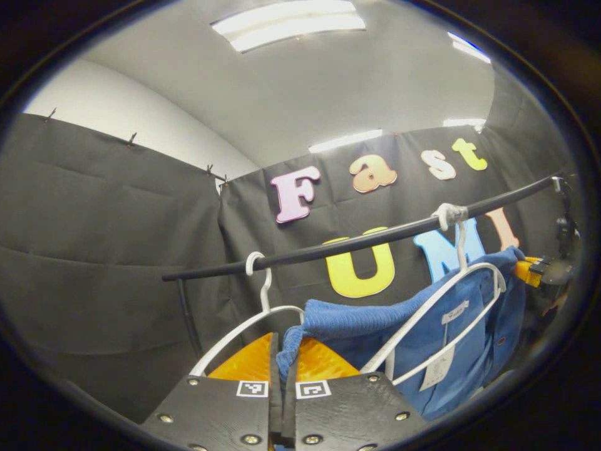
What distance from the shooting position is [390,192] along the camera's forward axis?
3.305 feet

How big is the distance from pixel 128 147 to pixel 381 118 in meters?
2.918

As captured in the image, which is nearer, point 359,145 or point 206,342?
point 206,342

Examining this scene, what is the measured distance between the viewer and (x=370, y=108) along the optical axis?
215.5 centimetres

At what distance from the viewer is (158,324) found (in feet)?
1.719

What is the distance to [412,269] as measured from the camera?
0.739 metres

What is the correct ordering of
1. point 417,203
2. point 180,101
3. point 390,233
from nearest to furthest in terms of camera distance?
point 390,233
point 417,203
point 180,101

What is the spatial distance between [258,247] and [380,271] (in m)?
0.629

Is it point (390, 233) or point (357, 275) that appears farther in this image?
point (357, 275)

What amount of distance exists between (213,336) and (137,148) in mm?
1178

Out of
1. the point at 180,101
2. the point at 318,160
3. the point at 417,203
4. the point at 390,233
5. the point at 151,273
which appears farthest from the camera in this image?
the point at 180,101

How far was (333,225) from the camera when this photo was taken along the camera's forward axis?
1.007 m

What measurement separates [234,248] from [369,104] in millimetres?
2572

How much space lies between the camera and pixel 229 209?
1189 mm

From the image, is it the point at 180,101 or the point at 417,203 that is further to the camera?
the point at 180,101

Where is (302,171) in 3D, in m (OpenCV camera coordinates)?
(0.018, -0.365, 1.167)

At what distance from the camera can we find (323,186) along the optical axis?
1.114 meters

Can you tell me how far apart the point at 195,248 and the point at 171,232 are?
15.7 cm

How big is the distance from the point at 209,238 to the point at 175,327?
0.587 meters

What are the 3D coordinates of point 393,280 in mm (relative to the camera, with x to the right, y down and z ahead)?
(395, 258, 747)

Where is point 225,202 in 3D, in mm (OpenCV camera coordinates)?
(-486, -171, 1225)

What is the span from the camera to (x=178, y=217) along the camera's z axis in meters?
0.894

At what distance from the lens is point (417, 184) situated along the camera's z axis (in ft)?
3.209
